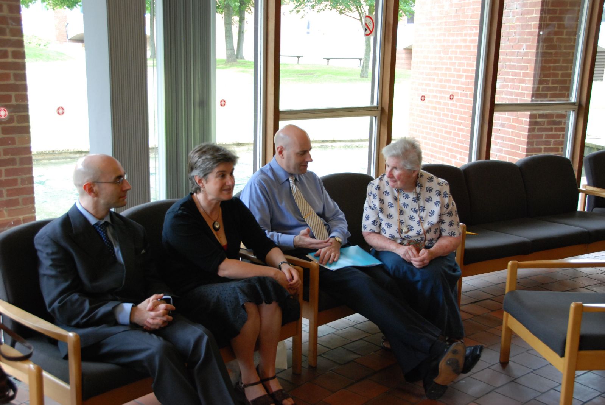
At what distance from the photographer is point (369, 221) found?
363 cm

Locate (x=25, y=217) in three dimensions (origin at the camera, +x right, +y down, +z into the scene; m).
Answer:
(-1.57, 0.09, 3.47)

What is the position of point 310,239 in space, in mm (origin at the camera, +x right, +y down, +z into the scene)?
(46, 203, 3391)

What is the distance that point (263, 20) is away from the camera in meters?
4.36

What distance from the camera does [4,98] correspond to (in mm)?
3248

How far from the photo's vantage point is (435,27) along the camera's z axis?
5.59m

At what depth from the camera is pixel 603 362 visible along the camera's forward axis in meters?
2.86

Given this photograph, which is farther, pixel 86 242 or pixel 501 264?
pixel 501 264

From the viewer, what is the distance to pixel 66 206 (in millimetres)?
3696

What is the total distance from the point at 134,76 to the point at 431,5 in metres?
3.07

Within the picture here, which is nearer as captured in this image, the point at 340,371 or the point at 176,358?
the point at 176,358

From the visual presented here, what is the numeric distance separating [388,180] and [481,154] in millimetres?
2638

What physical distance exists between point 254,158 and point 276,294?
1870 millimetres

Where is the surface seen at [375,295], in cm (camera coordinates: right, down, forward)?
(38, 48, 316)

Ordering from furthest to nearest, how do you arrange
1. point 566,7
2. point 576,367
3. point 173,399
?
point 566,7
point 576,367
point 173,399

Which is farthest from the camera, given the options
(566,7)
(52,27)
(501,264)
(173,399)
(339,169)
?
(566,7)

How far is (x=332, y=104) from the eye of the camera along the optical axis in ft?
16.1

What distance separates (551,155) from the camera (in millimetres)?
5308

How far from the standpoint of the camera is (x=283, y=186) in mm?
3525

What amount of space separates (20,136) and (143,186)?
76 cm

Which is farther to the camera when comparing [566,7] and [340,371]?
[566,7]

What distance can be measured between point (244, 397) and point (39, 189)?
1724 mm

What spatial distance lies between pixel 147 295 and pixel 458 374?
1554 mm
